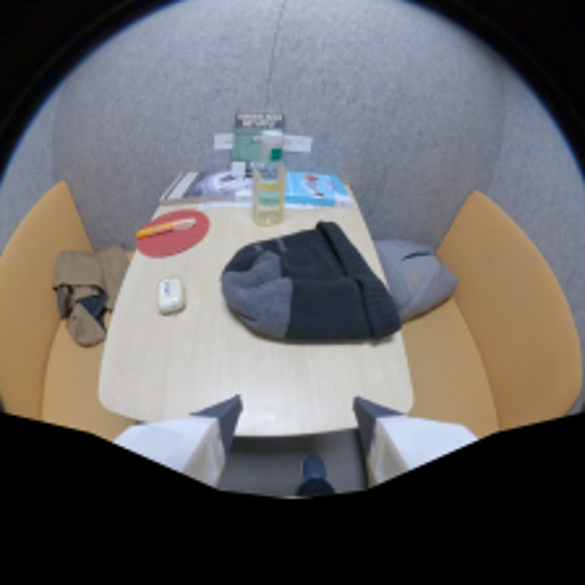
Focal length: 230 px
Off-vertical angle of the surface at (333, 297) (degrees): 74°
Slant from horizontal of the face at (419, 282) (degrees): 33°
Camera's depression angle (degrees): 49°
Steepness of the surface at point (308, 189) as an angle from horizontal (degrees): 1°
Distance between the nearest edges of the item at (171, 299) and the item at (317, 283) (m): 0.066 m
